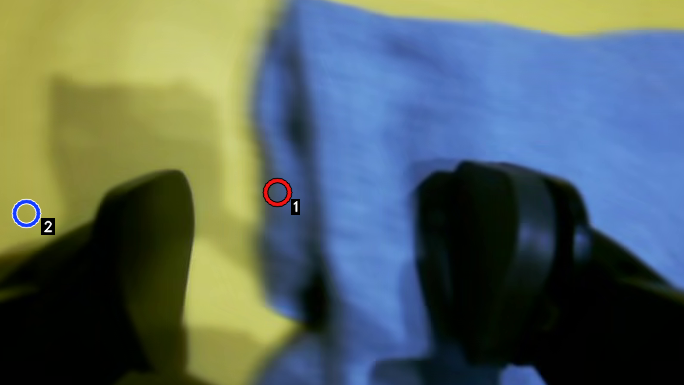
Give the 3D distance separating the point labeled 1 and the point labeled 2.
2.3 inches

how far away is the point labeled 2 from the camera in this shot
4.1 inches

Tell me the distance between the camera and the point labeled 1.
4.7 inches

